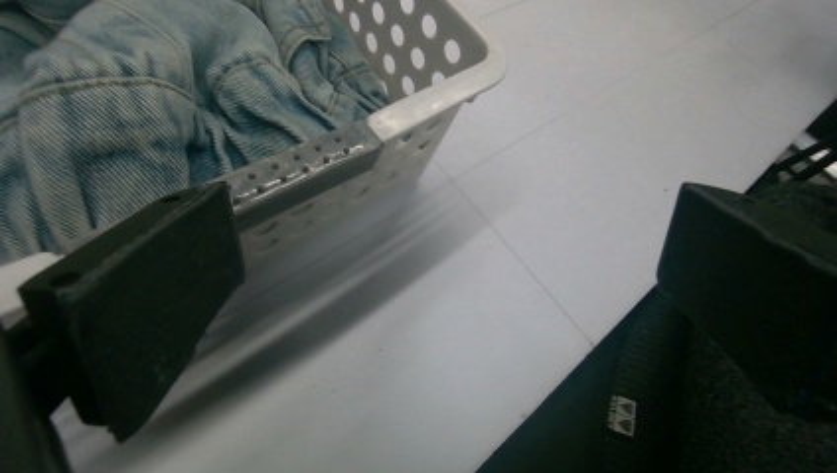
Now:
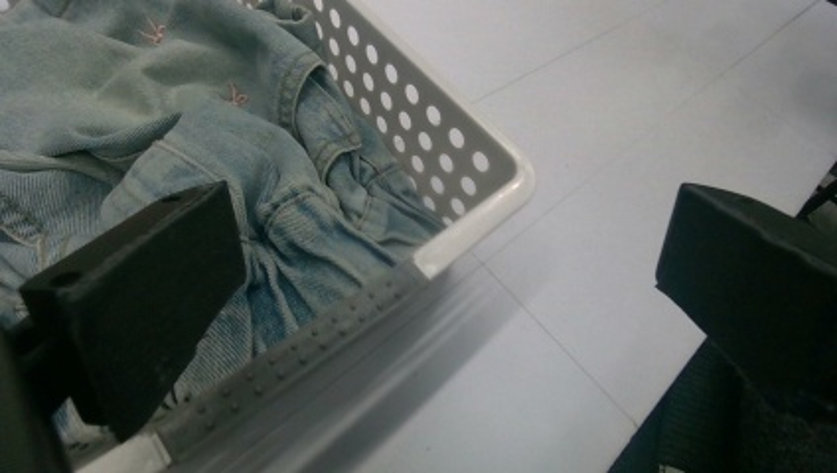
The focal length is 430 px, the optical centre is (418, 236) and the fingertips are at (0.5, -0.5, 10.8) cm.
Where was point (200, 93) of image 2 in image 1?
out of view
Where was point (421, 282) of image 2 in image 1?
[374, 140]
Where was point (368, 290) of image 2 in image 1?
[314, 143]
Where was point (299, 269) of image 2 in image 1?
[247, 135]
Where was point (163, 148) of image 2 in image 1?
[106, 4]
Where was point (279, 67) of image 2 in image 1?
out of view
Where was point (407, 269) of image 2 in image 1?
[361, 129]
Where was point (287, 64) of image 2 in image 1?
out of view
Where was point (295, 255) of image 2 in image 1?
[244, 121]
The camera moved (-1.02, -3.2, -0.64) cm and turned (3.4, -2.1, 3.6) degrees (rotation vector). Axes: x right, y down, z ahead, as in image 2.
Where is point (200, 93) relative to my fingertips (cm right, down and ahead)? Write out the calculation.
Same point in image 1: out of view, so can't triangulate
Estimated depth ≈ 22.0 cm
Right of the camera ≈ -11.3 cm
Down from the camera ≈ -7.4 cm
From the fingertips = (right, down, depth) - fingertips = (-11.3, -7.4, 22.0) - (0.5, -0.5, 10.8) = (-11.8, -6.9, 11.2) cm
Between the fingers? no
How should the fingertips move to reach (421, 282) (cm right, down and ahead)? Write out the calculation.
Same point in image 1: (374, 140)
Lens distortion: small
Without the rotation = (374, 140) rotated by (-3.4, 2.1, -3.6) degrees = (385, 169)
Parallax in y = 169 - 282 = -113 px
Pixels from centre = 169 - 236 = -67 px
Depth = (focal length * move down - pixels from centre * move ahead) / parallax = (430 * (-3.2) - (-67) * (-0.64)) / (-113) = (-1376 - 42.88) / (-113) = -1418.88 / (-113) = 12.6 cm
Right of the camera = (x - centre x) * depth / focal length = (421 - 418) * 12.6 / 430 = 0.1 cm
Down from the camera = (y - centre y) * depth / focal length = (282 - 236) * 12.6 / 430 = 1.3 cm
From the fingertips = (right, down, depth) - fingertips = (0.1, 1.3, 12.6) - (0.5, -0.5, 10.8) = (-0.4, 1.8, 1.8) cm
Between the fingers? no
